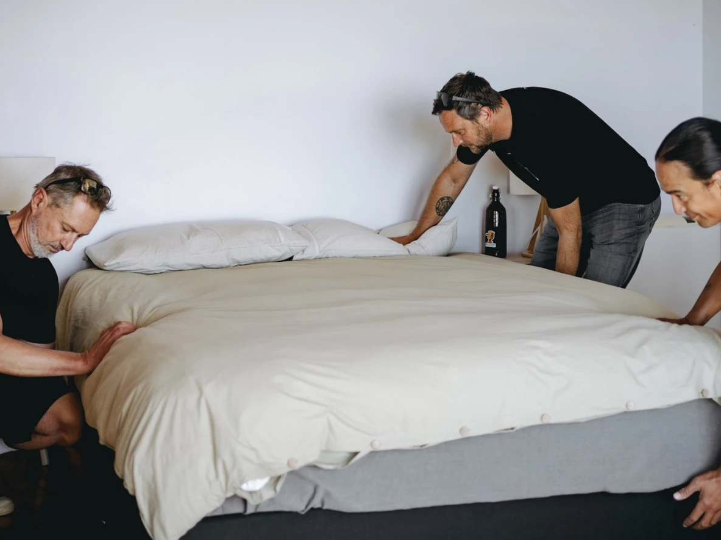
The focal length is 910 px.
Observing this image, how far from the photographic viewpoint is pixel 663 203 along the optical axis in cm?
446

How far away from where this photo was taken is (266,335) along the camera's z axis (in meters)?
2.02

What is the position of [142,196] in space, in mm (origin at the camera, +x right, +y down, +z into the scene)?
(-884, -301, 3732)

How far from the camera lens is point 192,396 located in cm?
174

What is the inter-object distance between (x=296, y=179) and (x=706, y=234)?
1849 mm

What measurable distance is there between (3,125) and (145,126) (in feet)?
1.74

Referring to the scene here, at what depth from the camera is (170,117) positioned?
3.74m

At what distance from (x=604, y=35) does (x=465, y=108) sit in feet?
5.19

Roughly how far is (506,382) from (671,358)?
0.42 meters

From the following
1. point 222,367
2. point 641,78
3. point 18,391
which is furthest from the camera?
point 641,78

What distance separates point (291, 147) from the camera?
12.7 feet

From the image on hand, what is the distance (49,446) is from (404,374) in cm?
137

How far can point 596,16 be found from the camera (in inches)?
166

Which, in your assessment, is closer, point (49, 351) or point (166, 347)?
point (166, 347)

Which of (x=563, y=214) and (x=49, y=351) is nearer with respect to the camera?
(x=49, y=351)

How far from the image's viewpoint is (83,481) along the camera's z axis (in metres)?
2.99

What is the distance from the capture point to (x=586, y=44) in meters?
4.22

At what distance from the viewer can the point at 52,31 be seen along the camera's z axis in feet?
11.8

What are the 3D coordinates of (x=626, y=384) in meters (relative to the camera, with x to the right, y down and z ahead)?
(0.58, 0.25, 1.98)

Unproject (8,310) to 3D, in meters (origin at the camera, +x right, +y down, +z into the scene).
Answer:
(-0.95, 0.11, 2.52)

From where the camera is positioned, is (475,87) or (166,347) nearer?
(166,347)

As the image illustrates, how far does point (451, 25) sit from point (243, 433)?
2.78 m

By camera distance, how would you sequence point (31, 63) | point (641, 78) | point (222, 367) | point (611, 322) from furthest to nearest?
1. point (641, 78)
2. point (31, 63)
3. point (611, 322)
4. point (222, 367)
